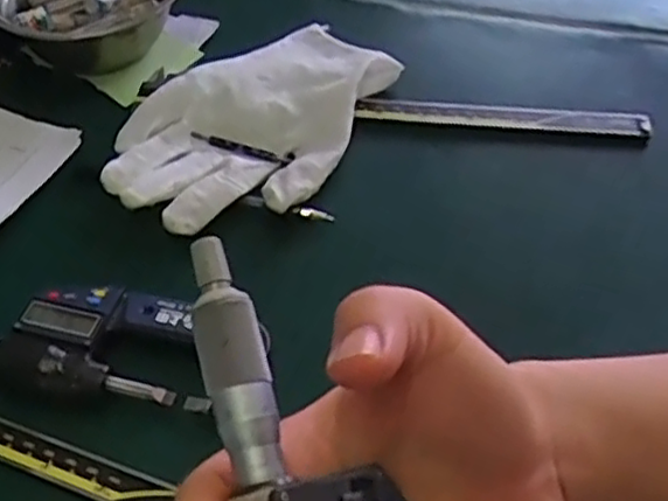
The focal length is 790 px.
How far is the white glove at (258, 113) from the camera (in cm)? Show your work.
Opposite edges: (99, 178), (404, 67)
True size ≈ 18.4 cm
Size in the image = √((404 − 99)² + (178 − 67)²) = 325 px
Distance from the camera = focal length × true size ÷ size in the image = 790 × 18.4 ÷ 325 = 44.7 cm
